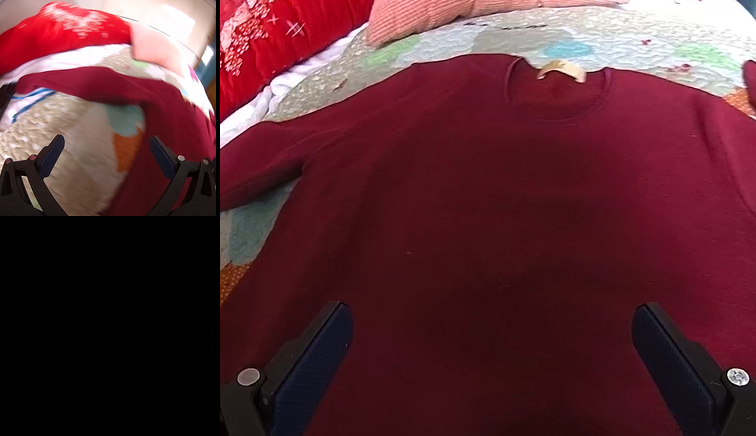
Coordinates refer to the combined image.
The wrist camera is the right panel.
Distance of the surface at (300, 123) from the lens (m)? Somewhere near 0.312 meters.
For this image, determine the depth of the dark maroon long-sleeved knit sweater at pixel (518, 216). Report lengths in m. Estimated at 0.196 meters.
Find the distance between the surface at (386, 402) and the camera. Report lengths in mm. About 136 millimeters from the camera.
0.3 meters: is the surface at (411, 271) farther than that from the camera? no
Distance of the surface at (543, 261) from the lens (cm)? That's 17.5 centimeters.
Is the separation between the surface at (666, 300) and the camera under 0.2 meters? yes
